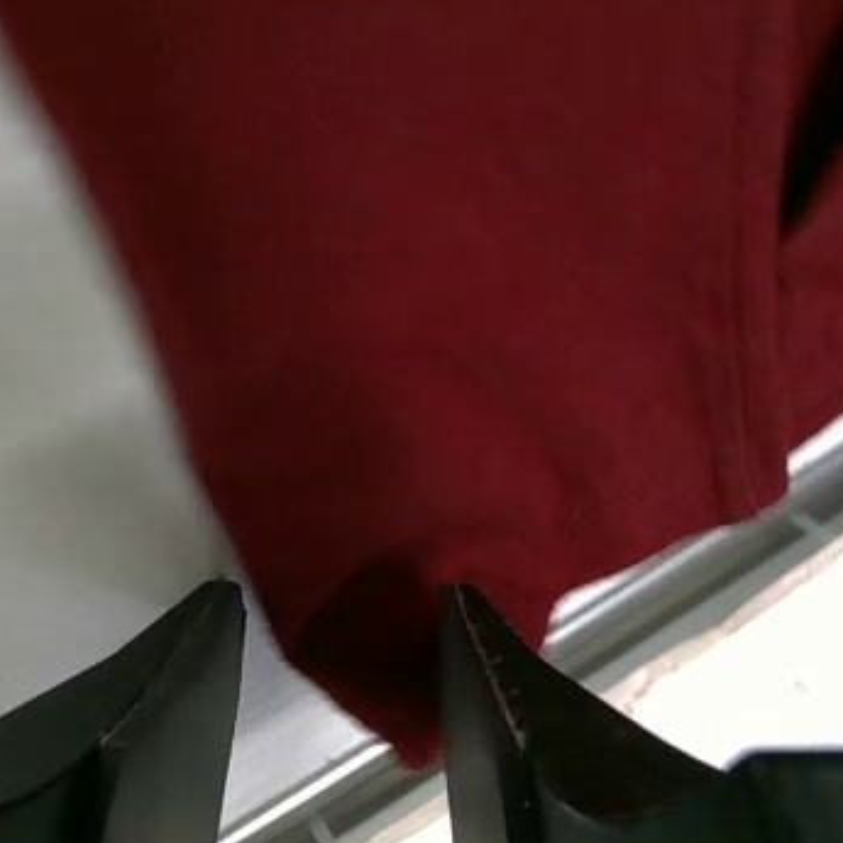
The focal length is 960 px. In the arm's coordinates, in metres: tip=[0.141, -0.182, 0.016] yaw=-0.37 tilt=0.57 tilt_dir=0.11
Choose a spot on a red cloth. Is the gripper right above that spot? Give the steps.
Red cloth: pixel (516, 211)
Where the gripper would land: (331, 598)
Offset right in the picture ≈ 0.030 m
Offset up in the picture ≈ 0.057 m
Picture right, in the arm's axes = (cos(yaw), sin(yaw)) = (cos(-0.37), sin(-0.37)) = (0.932, -0.362)
Picture up, in the arm's axes = (-sin(yaw), cos(yaw)) = (0.362, 0.932)
Move = offset right × picture right + offset up × picture up = 0.030 × (0.932, -0.362) + 0.057 × (0.362, 0.932) = (0.049, 0.042) m
Target = tip + move = (0.141, -0.182) + (0.049, 0.042) = (0.190, -0.140) m
Length of the move = √(0.049² + 0.042²) = 0.065 m
Lined up (within 0.02 m)? 0.065 ≥ 0.02, so no
